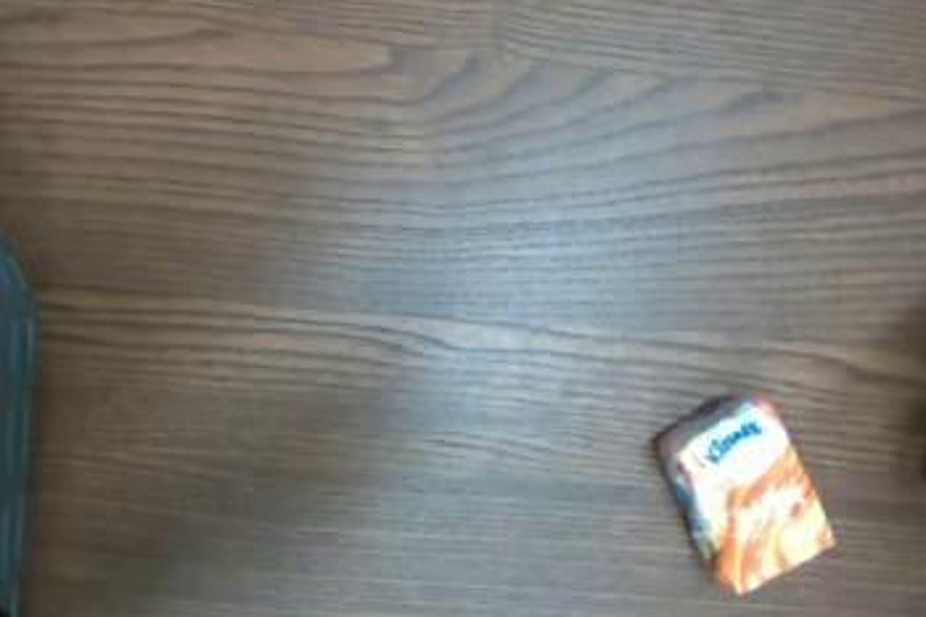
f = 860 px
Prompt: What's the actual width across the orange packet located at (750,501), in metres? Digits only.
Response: 0.056

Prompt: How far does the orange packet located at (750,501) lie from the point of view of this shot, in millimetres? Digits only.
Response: 375

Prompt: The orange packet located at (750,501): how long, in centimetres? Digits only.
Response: 8.0

